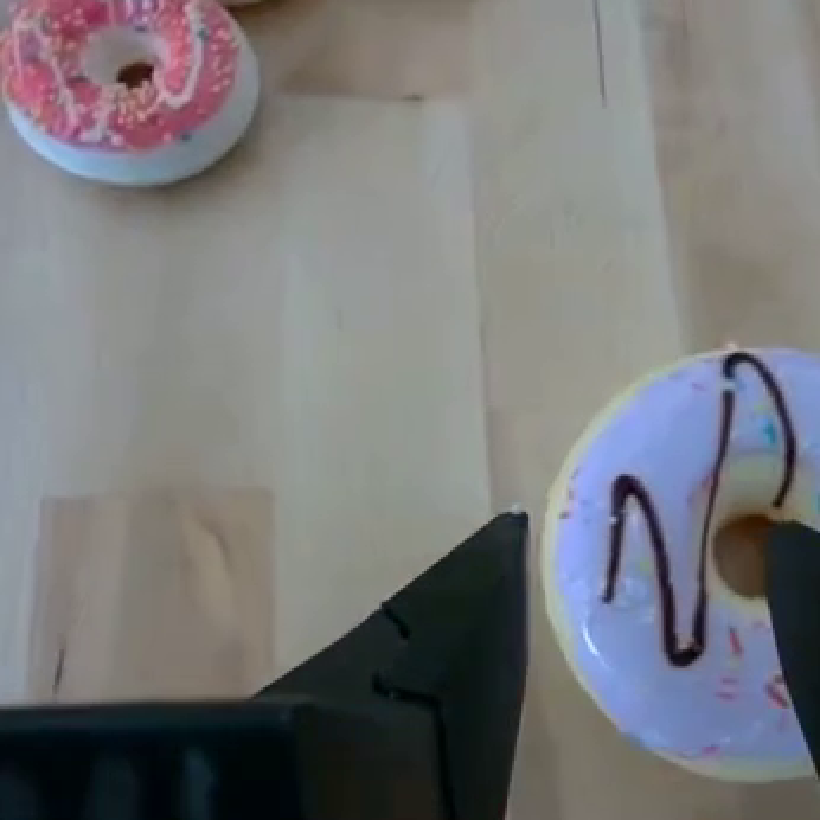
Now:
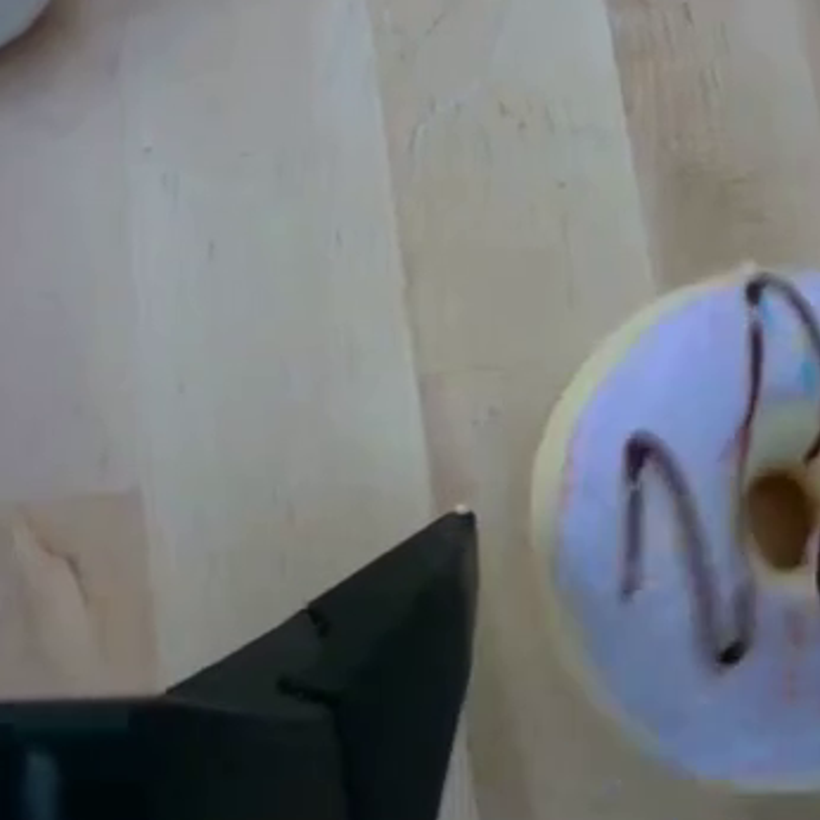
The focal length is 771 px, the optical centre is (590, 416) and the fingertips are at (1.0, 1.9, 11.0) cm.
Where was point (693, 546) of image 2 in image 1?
[661, 568]
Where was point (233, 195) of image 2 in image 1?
[357, 270]
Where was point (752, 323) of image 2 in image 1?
[725, 390]
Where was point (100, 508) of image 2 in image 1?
[244, 499]
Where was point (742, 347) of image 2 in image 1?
[715, 409]
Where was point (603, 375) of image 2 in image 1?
[604, 426]
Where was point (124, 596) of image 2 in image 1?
[255, 568]
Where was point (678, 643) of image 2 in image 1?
[645, 645]
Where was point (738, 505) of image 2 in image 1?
[704, 538]
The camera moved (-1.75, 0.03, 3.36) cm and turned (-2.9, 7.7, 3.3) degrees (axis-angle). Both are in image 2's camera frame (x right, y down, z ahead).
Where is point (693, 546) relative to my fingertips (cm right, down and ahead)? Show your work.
Same point in image 1: (661, 568)
Lens distortion: small
Without the rotation = (661, 568) rotated by (2.9, -7.7, -3.3) degrees = (564, 526)
Shift in x = 564 − 693 = -129 px
Pixels from centre = 564 − 590 = -26 px
Depth = (focal length × move right − pixels from centre × move ahead) / shift = (771 × (-1.75) − (-26) × 3.36) / (-129) = (-1349.25 − (-87.36)) / (-129) = -1261.89 / (-129) = 9.8 cm
Right of the camera = (x − centre x) × depth / focal length = (693 − 590) × 9.8 / 771 = 1.3 cm
Down from the camera = (y − centre y) × depth / focal length = (546 − 416) × 9.8 / 771 = 1.7 cm
From the fingertips = (right, down, depth) − fingertips = (1.3, 1.7, 9.8) − (1.0, 1.9, 11.0) = (0.3, -0.2, -1.2) cm
If I closed now, would that point be between the fingertips? yes
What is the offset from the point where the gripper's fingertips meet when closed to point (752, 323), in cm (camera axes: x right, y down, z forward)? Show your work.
Same point in image 1: (725, 390)
Lens distortion: small
Without the rotation = (725, 390) rotated by (2.9, -7.7, -3.3) degrees = (618, 347)
Shift in x = 618 − 752 = -134 px
Pixels from centre = 618 − 590 = 28 px
Depth = (focal length × move right − pixels from centre × move ahead) / shift = (771 × (-1.75) − 28 × 3.36) / (-134) = (-1349.25 − 94.08) / (-134) = -1443.33 / (-134) = 10.8 cm
Right of the camera = (x − centre x) × depth / focal length = (752 − 590) × 10.8 / 771 = 2.3 cm
Down from the camera = (y − centre y) × depth / focal length = (323 − 416) × 10.8 / 771 = -1.3 cm
From the fingertips = (right, down, depth) − fingertips = (2.3, -1.3, 10.8) − (1.0, 1.9, 11.0) = (1.3, -3.2, -0.2) cm
If I closed now, would that point be between the fingertips? no
